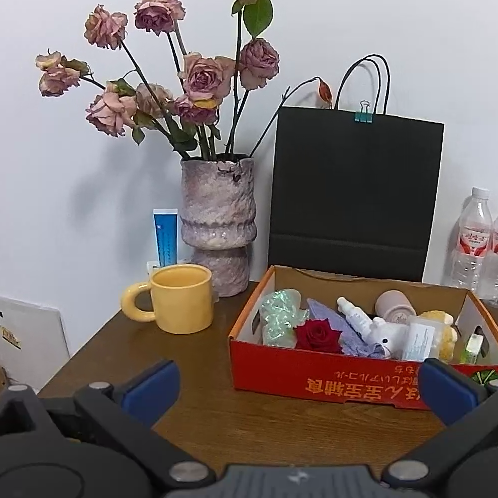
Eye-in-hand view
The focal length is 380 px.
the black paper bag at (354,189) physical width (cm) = 25
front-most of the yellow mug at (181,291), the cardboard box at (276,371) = cardboard box
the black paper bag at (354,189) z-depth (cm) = 56
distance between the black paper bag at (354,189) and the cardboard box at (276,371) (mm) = 303
